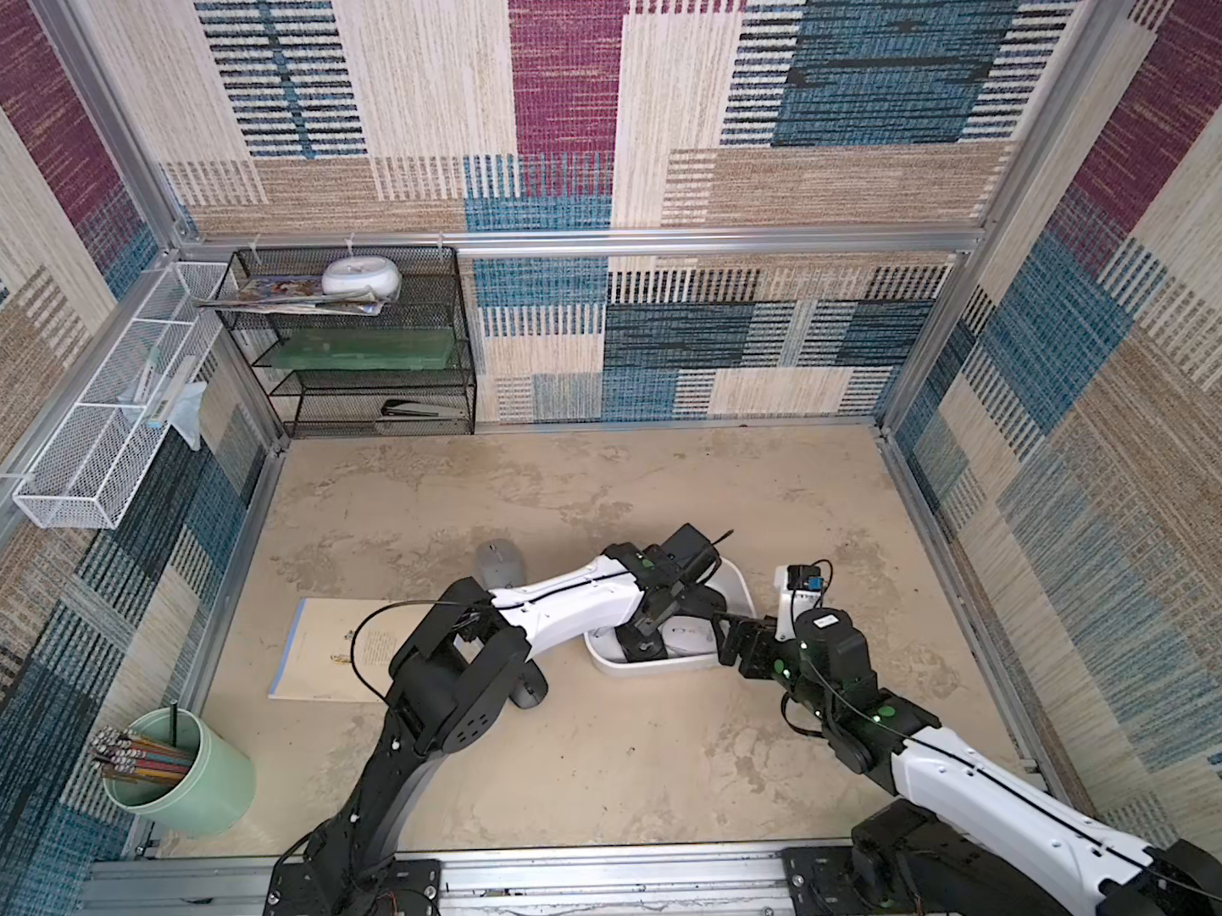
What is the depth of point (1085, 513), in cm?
81.4
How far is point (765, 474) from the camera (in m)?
1.164
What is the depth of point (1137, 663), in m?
0.742
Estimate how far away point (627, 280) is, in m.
1.038
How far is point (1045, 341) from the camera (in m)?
0.870
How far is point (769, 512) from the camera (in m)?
1.117
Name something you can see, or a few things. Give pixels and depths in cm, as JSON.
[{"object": "black mesh shelf rack", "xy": [354, 341], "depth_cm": 109.0}, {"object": "green board on shelf", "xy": [360, 349], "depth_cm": 98.6}]
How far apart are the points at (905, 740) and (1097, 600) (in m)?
0.411
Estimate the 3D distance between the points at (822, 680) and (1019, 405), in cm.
57.6
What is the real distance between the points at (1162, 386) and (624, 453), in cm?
72.5
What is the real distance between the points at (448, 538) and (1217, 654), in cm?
95.4
